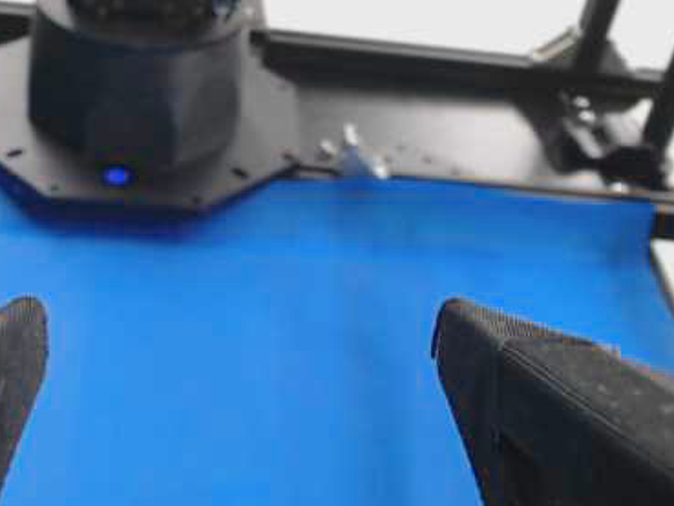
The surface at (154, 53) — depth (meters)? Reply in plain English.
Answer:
It's roughly 0.615 meters from the lens.
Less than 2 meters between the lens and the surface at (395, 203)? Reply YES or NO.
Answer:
YES
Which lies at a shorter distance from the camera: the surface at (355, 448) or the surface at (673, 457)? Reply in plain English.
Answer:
Should be the surface at (673, 457).
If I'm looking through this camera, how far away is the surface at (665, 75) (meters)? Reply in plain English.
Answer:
The camera is 0.789 meters from the surface at (665, 75).
